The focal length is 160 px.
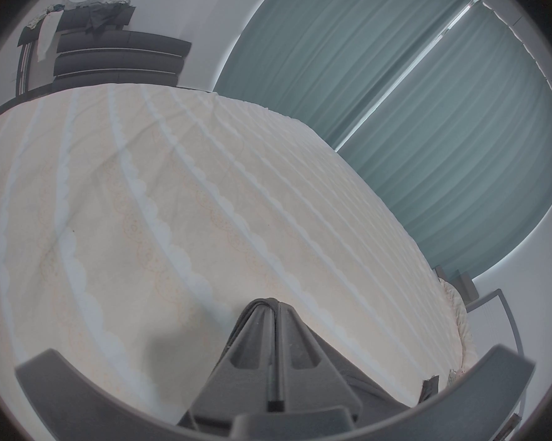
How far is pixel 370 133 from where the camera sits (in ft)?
3.36

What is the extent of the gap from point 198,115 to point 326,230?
341 mm

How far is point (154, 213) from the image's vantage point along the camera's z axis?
125 millimetres

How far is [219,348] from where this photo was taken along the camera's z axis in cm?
9.3

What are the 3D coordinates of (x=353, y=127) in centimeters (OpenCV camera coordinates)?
(59.1, -71.5, 106.5)

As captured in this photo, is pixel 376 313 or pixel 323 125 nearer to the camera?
pixel 376 313

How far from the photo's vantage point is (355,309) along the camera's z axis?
0.635 feet

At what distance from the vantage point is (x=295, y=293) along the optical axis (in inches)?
6.28

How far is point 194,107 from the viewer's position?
0.29 metres

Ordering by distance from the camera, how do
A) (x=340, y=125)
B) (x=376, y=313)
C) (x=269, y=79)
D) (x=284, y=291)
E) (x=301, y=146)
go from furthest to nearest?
(x=269, y=79), (x=340, y=125), (x=301, y=146), (x=376, y=313), (x=284, y=291)

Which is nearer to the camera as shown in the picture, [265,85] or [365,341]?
[365,341]

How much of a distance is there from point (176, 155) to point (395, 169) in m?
1.37

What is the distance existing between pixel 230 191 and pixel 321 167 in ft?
1.26

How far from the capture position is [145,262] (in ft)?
0.33

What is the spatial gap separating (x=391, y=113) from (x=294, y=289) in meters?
1.39

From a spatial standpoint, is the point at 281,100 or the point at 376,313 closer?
the point at 376,313

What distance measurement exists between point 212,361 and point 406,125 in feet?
4.86

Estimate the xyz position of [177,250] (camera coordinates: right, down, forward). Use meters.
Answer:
(-0.082, 0.024, 0.120)

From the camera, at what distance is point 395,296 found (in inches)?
11.02

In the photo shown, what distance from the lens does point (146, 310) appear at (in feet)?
0.27

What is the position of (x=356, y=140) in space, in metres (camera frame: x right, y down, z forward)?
(0.620, -0.625, 1.102)

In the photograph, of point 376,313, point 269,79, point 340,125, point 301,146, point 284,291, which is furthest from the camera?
point 269,79

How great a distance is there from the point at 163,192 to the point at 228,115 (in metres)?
0.33
